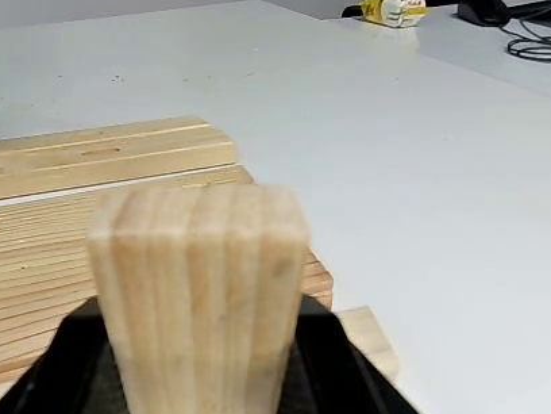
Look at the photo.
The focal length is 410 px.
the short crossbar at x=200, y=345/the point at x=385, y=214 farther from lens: The point at x=385, y=214
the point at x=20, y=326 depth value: 162 mm
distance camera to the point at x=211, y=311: 64 mm
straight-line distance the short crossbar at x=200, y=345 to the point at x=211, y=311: 7 mm
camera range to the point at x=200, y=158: 315 mm
